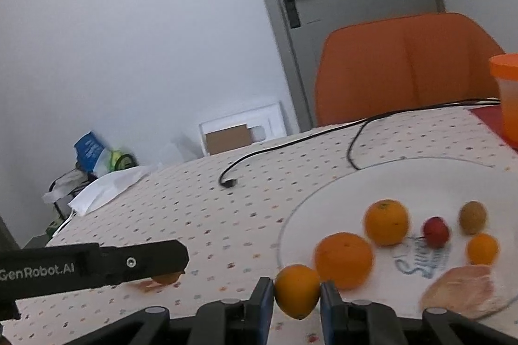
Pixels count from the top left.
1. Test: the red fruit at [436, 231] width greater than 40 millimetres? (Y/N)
N
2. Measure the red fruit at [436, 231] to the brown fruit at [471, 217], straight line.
33 millimetres
